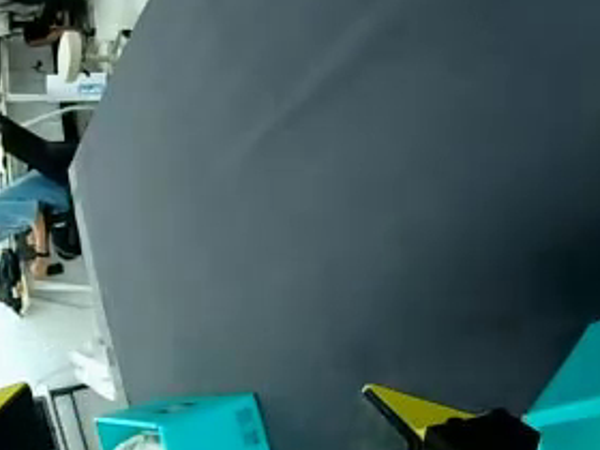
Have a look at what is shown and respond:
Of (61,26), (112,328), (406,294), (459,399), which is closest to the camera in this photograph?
(459,399)

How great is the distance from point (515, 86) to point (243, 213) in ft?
1.164

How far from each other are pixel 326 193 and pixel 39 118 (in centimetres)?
321.4

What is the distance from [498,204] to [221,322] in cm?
41.9

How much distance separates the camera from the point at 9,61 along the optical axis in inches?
108.80

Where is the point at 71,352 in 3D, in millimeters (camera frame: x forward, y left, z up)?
(2809, 1573, -920)

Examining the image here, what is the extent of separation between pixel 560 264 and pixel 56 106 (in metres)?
3.633

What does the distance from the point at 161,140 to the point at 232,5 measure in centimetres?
26.9

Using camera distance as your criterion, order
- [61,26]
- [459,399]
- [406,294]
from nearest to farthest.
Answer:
[459,399]
[406,294]
[61,26]

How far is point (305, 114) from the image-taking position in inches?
17.85

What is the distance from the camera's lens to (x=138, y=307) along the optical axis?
843 mm

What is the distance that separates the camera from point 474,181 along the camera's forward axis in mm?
327

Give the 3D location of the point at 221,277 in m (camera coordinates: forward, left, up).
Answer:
(0.600, 0.104, -0.071)

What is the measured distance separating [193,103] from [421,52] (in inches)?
14.41

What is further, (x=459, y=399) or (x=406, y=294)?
(x=406, y=294)

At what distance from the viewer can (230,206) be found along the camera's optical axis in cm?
56.9

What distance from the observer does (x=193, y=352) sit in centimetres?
68.5

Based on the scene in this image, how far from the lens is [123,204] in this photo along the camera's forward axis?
853 millimetres

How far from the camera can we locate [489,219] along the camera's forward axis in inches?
12.66

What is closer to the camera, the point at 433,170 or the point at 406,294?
the point at 433,170

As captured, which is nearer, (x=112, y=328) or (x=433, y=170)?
(x=433, y=170)

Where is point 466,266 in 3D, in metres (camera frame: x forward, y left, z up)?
(0.339, -0.132, -0.032)

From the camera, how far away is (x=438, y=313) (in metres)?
0.361
